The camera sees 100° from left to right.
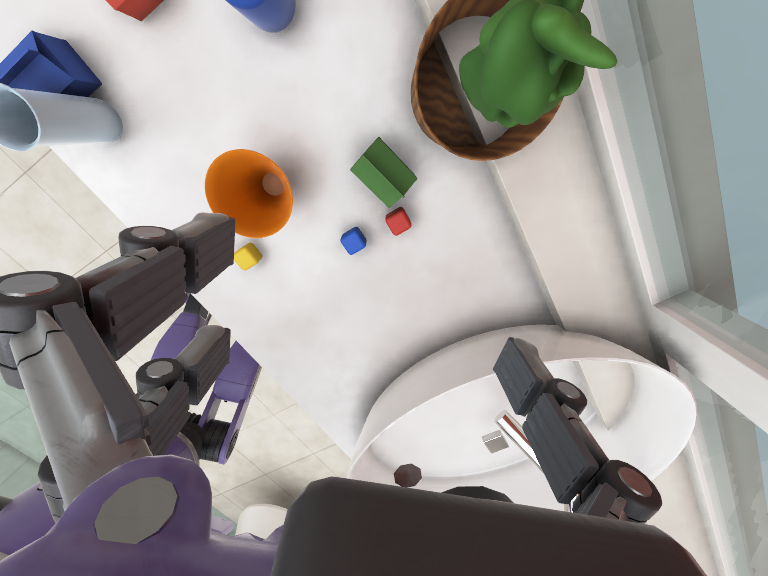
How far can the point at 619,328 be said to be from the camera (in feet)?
1.899

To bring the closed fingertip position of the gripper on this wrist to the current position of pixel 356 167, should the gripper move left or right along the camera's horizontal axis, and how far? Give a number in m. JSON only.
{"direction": "left", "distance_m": 0.033}

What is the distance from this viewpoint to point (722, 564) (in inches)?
34.22

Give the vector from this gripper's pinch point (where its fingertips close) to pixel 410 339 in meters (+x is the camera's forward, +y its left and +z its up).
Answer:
(0.496, -0.058, -0.085)

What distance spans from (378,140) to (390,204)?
0.289 feet

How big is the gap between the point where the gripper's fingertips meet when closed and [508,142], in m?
0.354

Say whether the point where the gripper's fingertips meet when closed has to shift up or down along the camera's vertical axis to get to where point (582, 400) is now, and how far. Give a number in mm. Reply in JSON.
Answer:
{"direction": "down", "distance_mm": 25}

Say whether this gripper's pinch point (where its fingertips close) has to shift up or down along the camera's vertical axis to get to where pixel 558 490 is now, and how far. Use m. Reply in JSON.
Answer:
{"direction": "down", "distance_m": 0.048}

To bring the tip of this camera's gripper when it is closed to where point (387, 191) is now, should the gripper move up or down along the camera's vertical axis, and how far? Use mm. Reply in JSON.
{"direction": "up", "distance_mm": 156}

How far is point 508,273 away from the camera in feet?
1.924

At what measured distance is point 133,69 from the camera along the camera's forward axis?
45.1cm

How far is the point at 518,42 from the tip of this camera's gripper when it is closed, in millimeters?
185

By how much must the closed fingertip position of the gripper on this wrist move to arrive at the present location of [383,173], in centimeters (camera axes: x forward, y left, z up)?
(29.6, -0.5, 17.6)

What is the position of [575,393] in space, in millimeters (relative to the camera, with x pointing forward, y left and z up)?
(125, -74, -41)

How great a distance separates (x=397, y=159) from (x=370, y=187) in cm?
5.4

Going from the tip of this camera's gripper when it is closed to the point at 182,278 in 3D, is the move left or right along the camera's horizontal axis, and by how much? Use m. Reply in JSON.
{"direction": "left", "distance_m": 0.057}

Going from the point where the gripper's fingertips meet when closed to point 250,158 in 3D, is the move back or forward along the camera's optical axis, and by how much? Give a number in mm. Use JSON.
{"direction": "forward", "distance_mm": 275}

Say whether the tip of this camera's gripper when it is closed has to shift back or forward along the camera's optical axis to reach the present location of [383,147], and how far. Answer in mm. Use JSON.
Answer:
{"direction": "forward", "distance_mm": 296}

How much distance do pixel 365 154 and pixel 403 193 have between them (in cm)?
7.3

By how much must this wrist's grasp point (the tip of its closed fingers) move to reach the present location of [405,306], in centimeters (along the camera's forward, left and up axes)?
(46.3, -4.6, -1.7)
